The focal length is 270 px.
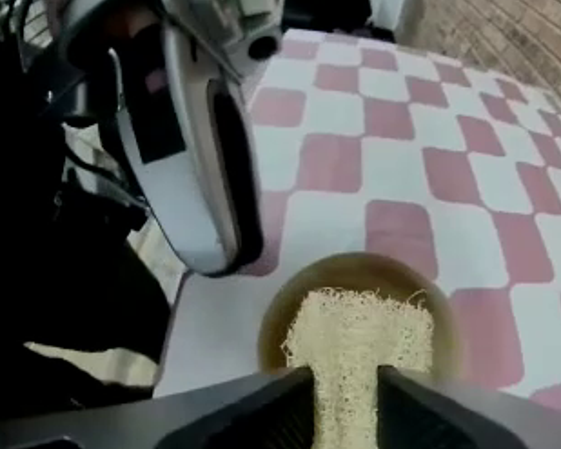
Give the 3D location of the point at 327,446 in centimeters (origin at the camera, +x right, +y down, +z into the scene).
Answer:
(1.6, 9.3, 9.5)

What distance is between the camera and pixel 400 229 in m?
0.23

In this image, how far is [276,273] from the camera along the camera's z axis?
0.22 meters

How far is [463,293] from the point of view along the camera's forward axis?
0.20 m

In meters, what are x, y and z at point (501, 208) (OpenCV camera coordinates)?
(0.241, -0.020, 0.240)

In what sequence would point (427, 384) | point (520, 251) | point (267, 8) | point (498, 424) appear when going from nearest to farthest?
point (498, 424)
point (427, 384)
point (267, 8)
point (520, 251)

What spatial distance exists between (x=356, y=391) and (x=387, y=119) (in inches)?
12.64

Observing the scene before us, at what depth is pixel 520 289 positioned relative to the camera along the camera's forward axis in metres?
0.19

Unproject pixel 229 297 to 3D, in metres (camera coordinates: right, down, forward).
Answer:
(-0.040, 0.055, 0.211)

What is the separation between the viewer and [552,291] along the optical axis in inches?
7.17

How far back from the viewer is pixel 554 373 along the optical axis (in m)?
0.14

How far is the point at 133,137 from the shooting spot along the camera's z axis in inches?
4.11

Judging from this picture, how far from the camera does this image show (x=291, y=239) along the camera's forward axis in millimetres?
235

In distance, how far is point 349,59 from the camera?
0.42 metres

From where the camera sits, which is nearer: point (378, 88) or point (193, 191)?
point (193, 191)

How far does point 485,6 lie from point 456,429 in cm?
128.6

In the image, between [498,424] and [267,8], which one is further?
[267,8]

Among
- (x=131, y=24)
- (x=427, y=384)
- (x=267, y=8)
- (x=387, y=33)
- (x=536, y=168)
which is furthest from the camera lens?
(x=387, y=33)

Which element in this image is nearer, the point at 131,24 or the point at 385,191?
the point at 131,24

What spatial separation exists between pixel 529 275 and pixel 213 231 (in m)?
0.28

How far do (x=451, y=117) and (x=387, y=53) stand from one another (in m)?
0.20

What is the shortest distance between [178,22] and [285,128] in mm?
230

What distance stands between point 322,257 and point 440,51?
1478 mm
